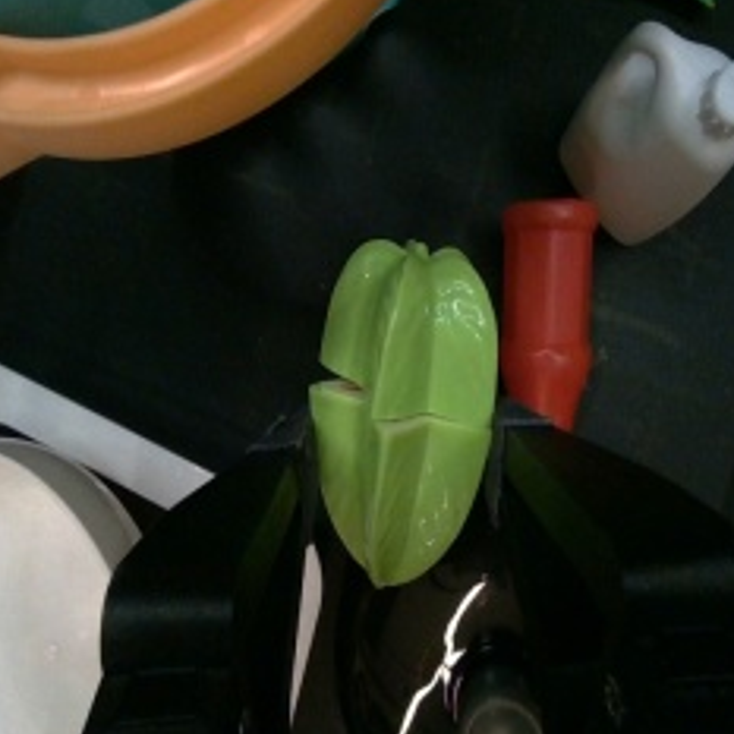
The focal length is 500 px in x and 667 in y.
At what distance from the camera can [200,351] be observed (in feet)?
0.601

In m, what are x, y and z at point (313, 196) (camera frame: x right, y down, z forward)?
(-0.019, -0.046, 0.179)

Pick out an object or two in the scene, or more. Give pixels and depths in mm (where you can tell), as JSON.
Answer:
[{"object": "white bottle", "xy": [669, 127]}, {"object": "red cylinder", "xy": [549, 303], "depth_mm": 147}, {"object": "green starfruit", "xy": [407, 404]}]

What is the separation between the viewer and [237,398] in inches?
7.11

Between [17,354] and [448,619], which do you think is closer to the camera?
[448,619]

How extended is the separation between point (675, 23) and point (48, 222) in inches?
9.31

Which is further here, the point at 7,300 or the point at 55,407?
the point at 7,300

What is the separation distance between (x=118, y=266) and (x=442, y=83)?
13.1 cm

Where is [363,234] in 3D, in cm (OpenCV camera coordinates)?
(-0.1, -3.5, 17.6)

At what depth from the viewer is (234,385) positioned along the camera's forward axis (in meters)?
0.181

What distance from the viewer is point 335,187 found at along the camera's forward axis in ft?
0.583

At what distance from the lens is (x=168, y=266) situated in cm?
18.6

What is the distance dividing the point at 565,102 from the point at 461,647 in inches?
5.64

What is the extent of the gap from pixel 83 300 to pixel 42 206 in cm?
3.4

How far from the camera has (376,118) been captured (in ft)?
0.579

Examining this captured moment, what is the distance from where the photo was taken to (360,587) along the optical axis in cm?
16.8

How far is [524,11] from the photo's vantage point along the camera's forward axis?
0.562 ft
